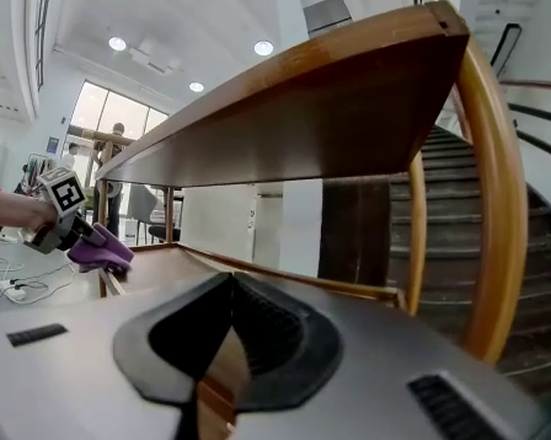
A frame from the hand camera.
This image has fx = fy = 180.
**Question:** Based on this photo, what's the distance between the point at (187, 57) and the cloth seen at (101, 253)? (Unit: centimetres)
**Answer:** 514.5 cm

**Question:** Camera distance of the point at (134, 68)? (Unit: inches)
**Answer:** 109.6 in

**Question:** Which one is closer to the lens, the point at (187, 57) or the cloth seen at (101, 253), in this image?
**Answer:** the cloth seen at (101, 253)

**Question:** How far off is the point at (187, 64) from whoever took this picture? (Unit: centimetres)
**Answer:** 327.1 cm

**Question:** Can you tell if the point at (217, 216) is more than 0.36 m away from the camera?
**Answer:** yes

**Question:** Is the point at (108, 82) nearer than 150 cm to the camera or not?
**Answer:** no

